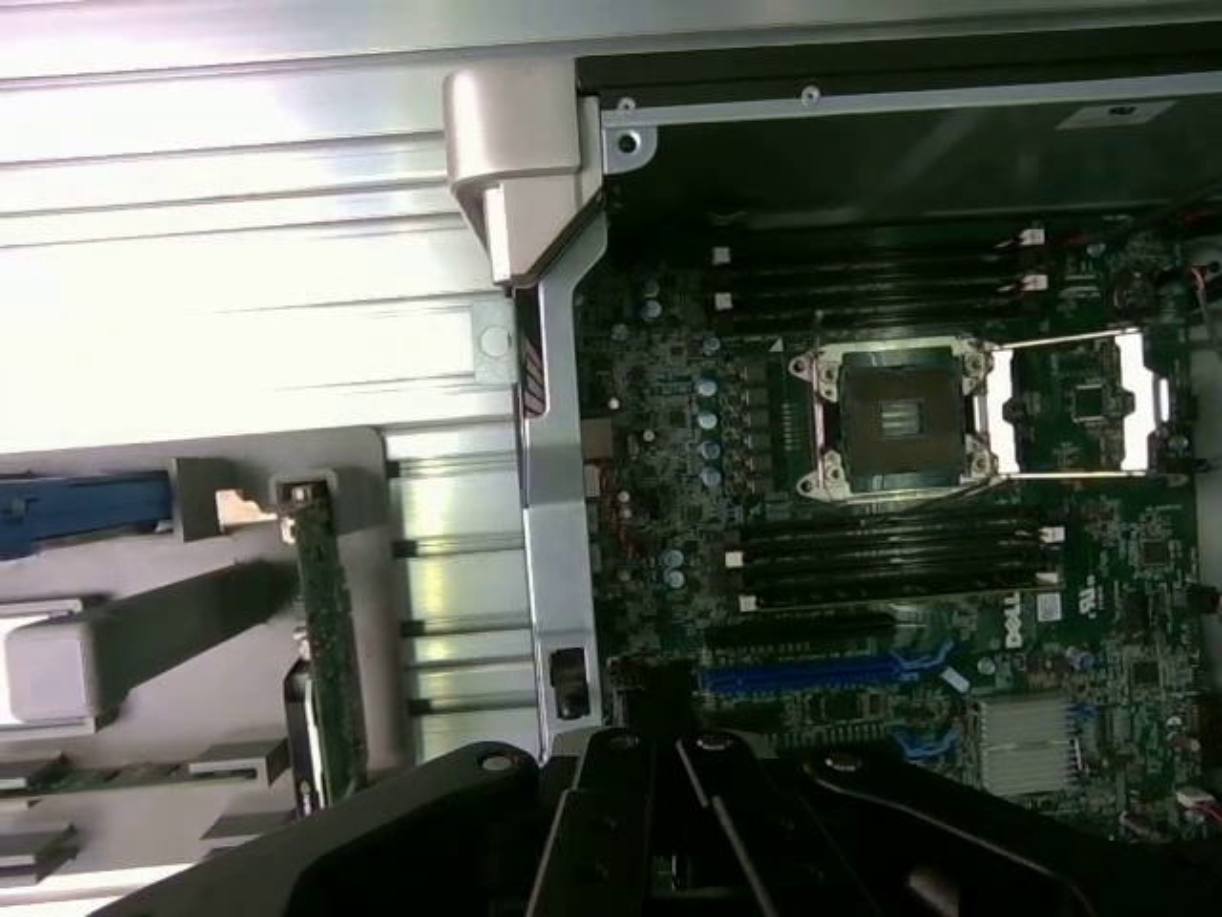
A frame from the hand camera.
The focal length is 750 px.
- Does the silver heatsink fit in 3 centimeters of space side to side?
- no
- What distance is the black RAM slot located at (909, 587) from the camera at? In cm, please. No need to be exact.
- Roughly 35 centimeters from the viewpoint.
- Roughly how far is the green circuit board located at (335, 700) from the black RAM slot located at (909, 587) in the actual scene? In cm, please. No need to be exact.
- approx 26 centimeters
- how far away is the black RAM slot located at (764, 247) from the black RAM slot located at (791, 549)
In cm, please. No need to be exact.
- About 14 centimeters.
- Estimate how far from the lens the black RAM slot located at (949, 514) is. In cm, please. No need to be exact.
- Depth: 35 centimeters.
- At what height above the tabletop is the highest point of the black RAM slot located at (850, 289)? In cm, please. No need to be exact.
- It reaches 3 centimeters.
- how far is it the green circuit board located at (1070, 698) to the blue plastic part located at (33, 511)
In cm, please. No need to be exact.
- Roughly 44 centimeters in a straight line.
